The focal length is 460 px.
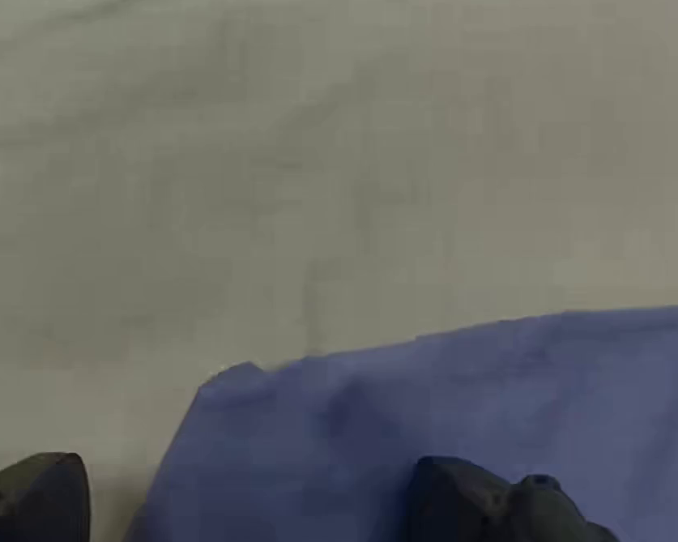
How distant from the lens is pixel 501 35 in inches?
8.63

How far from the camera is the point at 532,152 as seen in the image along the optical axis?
181 millimetres

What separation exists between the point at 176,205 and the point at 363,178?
62mm

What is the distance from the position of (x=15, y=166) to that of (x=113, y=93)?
4.5 centimetres

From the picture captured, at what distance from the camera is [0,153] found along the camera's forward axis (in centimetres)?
12.5

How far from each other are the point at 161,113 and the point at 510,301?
0.14 metres

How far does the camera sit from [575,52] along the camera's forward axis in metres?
0.23

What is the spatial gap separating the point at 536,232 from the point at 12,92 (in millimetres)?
206

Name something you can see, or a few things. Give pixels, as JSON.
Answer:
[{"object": "shirt", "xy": [527, 435]}]

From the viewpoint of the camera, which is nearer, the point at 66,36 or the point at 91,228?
the point at 91,228

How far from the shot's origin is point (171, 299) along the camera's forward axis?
4.72 inches

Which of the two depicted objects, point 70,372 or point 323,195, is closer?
point 70,372

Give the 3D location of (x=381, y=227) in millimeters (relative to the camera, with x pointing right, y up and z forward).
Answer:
(14, 14, 146)

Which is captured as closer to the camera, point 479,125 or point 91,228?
point 91,228

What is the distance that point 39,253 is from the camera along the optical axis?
0.12 metres

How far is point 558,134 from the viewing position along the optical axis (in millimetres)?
192

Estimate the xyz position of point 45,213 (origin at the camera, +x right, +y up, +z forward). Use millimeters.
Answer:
(-89, 18, 121)

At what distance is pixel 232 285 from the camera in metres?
0.13
